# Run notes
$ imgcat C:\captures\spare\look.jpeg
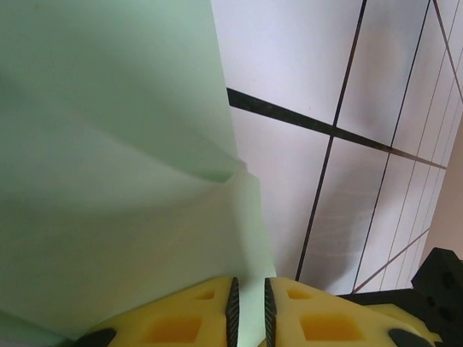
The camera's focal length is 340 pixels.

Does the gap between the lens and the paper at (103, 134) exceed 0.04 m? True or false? true
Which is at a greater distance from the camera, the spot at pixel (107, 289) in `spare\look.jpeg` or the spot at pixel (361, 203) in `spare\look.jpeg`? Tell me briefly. I think the spot at pixel (361, 203) in `spare\look.jpeg`.
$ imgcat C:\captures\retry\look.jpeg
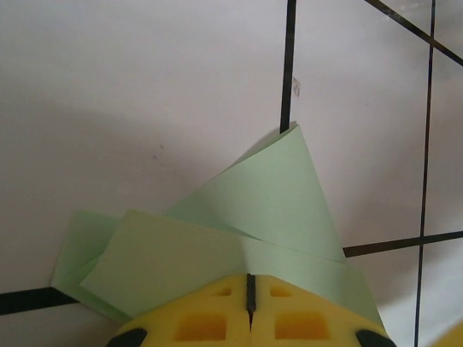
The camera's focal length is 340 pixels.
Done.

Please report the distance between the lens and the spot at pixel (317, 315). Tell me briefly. Depth: 0.070 m.
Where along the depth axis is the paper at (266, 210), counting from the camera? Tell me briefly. It's 0.101 m away.
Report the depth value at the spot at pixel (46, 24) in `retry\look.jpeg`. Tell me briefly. That's 0.066 m.
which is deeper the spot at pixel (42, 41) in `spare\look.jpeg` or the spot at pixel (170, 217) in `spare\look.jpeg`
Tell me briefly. Probably the spot at pixel (170, 217) in `spare\look.jpeg`.
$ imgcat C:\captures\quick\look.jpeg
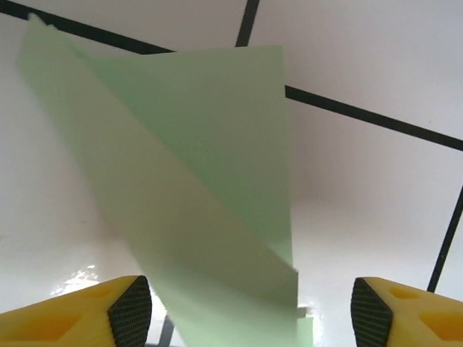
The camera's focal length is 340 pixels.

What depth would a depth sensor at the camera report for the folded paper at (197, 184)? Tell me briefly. 0.112 m or so.
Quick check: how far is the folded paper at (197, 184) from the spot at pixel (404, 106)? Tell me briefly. About 0.079 m apart.
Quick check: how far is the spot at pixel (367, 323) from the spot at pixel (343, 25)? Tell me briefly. roughly 0.092 m
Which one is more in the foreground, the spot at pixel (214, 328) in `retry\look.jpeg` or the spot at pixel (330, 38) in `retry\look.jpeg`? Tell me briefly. The spot at pixel (214, 328) in `retry\look.jpeg`, it seems.
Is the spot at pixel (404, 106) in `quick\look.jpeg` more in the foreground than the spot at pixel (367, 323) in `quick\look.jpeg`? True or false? false
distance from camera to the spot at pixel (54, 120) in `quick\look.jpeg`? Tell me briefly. 0.105 m, roughly.
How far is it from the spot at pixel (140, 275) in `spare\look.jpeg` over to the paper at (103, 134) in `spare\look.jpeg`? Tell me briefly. I get 0.033 m.
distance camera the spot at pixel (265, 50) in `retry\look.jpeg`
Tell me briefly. I'd say 0.099 m.
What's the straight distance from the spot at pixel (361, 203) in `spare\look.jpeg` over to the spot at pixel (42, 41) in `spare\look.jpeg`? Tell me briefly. Roughly 0.179 m in a straight line.
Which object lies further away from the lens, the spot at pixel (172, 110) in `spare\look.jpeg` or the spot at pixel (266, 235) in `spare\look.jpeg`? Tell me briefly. That would be the spot at pixel (266, 235) in `spare\look.jpeg`.
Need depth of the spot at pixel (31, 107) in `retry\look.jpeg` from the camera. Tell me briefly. Looks like 0.065 m.
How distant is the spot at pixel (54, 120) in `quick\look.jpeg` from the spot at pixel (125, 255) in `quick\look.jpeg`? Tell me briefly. About 0.049 m.
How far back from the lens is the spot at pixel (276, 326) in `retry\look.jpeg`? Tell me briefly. I'd say 0.069 m.
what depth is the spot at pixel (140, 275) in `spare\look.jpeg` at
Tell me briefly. 0.074 m, roughly.
